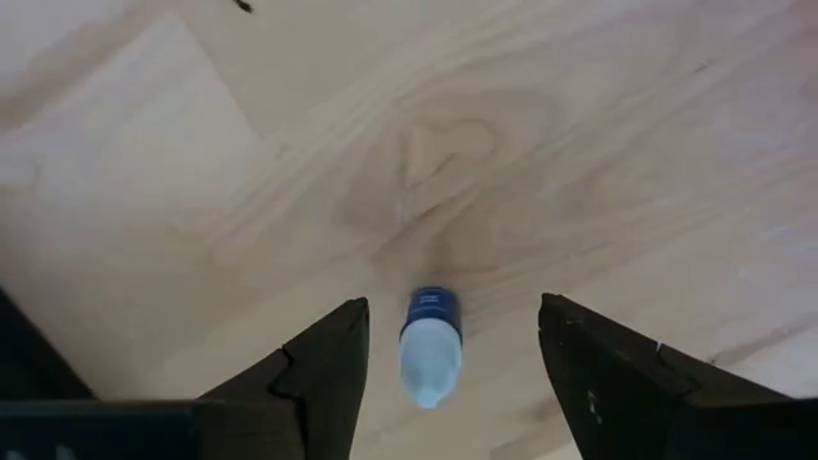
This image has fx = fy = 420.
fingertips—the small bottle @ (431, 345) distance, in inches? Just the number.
0.6

